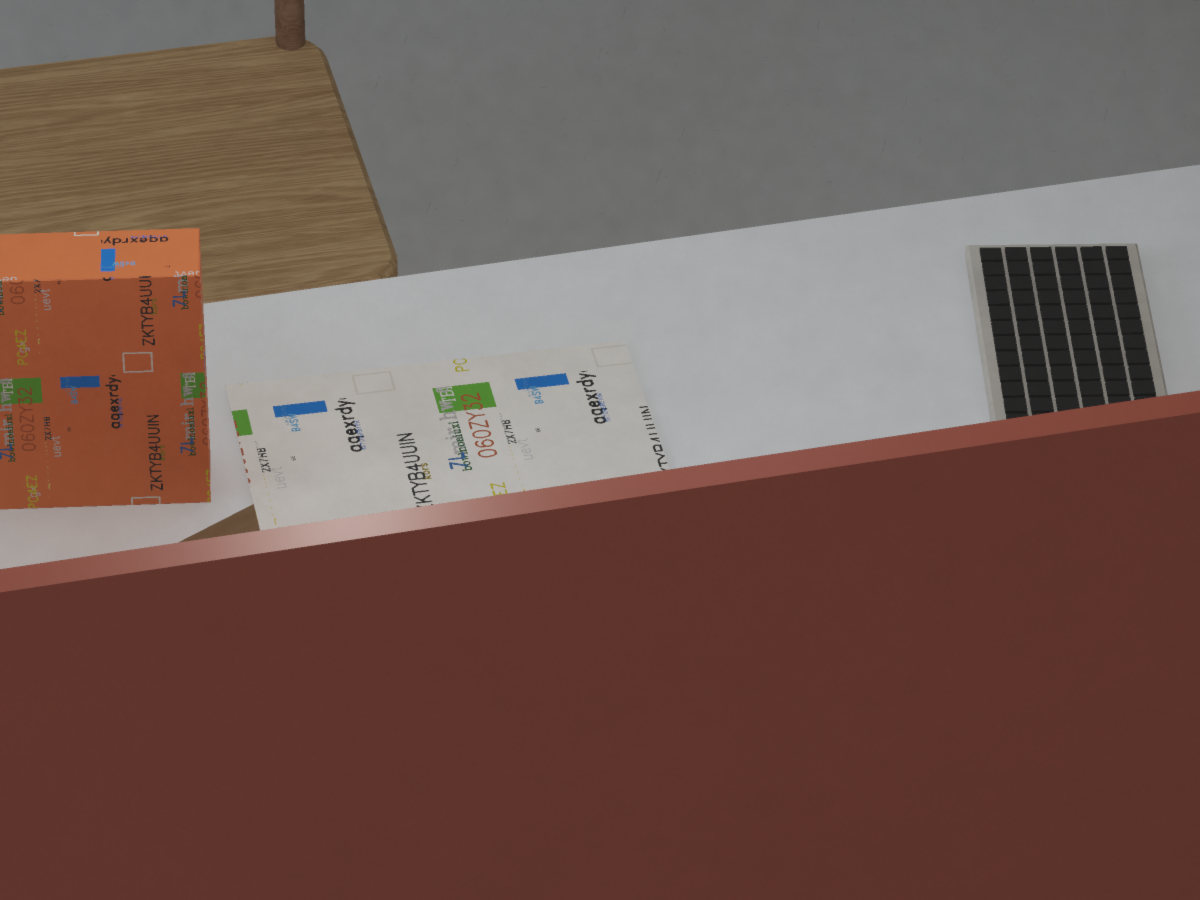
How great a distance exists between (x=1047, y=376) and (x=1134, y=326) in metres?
0.093

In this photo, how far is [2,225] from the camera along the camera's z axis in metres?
4.559

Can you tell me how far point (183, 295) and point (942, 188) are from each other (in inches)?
81.14

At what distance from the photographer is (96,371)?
352.2 cm

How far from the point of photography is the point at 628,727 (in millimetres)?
2927

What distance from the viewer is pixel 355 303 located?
3.793 metres

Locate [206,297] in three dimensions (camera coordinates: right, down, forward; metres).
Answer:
(-0.346, -0.134, 4.473)

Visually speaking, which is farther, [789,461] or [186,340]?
[186,340]

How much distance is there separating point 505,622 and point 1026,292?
3.342 ft

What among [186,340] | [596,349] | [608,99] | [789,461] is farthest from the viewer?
[608,99]

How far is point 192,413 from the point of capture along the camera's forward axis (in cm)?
354.9

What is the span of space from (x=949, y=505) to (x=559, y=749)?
26.5 centimetres

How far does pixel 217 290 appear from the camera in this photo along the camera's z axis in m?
4.481

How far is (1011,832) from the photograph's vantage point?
3.055 metres

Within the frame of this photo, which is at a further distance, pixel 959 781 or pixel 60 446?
pixel 60 446

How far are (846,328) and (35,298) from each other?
63.9cm

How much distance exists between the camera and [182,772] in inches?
112.73

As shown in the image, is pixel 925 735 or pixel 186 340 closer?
pixel 925 735

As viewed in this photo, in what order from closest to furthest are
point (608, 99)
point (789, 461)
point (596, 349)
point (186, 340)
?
point (789, 461), point (186, 340), point (596, 349), point (608, 99)

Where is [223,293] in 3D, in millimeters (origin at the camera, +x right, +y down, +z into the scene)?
(-331, -138, 4478)

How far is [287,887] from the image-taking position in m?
2.935

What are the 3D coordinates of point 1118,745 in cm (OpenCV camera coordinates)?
(30.9, 17.6, 303.4)

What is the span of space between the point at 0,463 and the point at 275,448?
20.4cm
